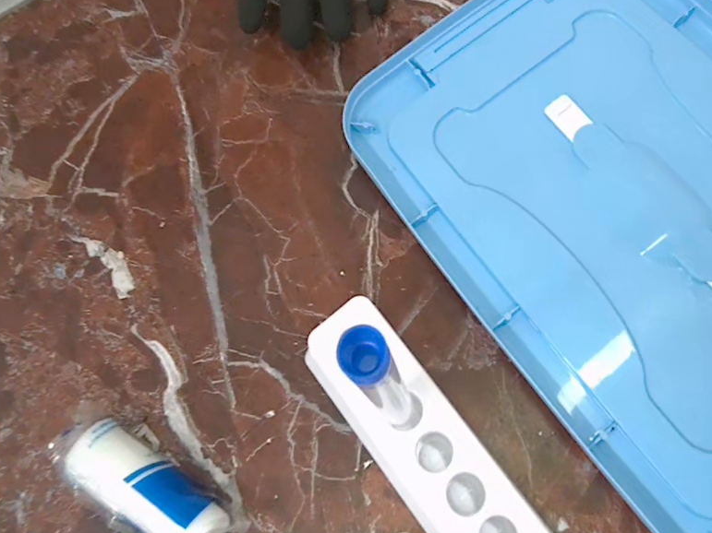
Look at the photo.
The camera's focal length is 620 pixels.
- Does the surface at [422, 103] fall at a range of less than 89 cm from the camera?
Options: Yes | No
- Yes
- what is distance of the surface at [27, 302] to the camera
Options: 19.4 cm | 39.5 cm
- 39.5 cm
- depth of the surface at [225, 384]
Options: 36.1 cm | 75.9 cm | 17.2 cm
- 36.1 cm
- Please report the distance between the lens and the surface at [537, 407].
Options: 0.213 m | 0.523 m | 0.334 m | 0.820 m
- 0.334 m
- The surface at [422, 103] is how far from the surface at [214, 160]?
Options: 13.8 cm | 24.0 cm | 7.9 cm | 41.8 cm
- 13.8 cm
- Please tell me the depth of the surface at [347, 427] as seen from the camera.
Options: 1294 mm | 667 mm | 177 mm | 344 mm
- 344 mm
